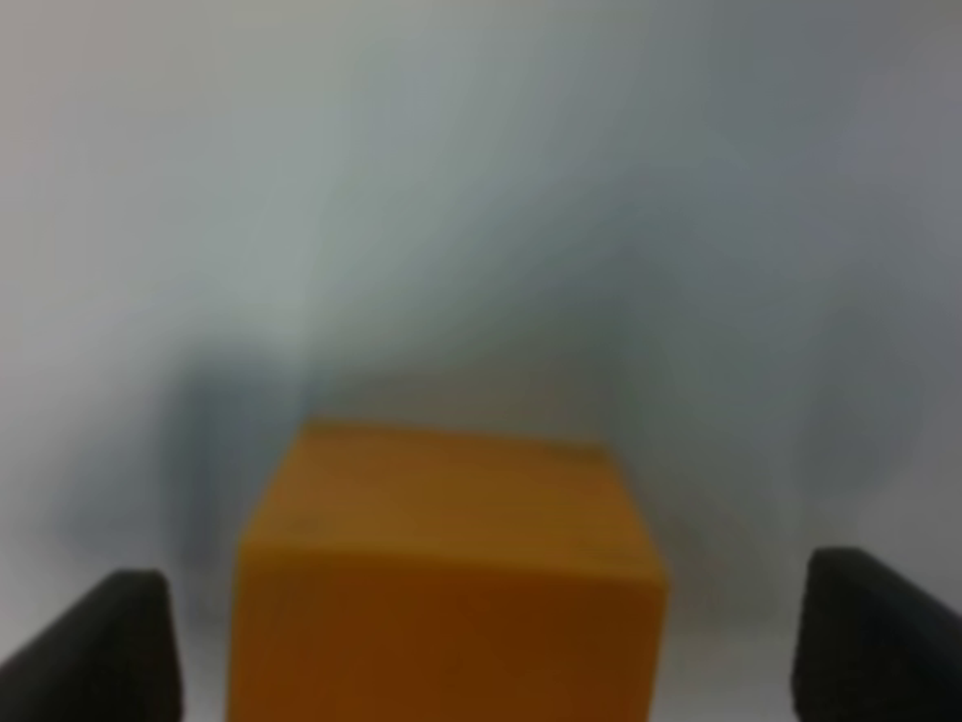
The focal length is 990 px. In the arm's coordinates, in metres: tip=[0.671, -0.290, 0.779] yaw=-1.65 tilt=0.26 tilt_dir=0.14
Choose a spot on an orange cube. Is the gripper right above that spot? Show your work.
Orange cube: pixel (449, 587)
Where the gripper would land: (464, 607)
Offset right in the image ≈ -0.001 m
Offset up in the image ≈ 0.013 m
Image right, in the arm's axes = (cos(yaw), sin(yaw)) = (cos(-1.65), sin(-1.65)) = (-0.079, -0.997)
Image up, in the arm's axes = (-sin(yaw), cos(yaw)) = (0.997, -0.079)
Move = offset right × image right + offset up × image up = -0.001 × (-0.079, -0.997) + 0.013 × (0.997, -0.079) = (0.013, 0.000) m
Target = tip + move = (0.671, -0.290) + (0.013, 0.000) = (0.684, -0.290) m
Distance to move = √(0.013² + 0.000²) = 0.013 m
Lined up (within 0.02 m)? 0.013 < 0.02, so yes
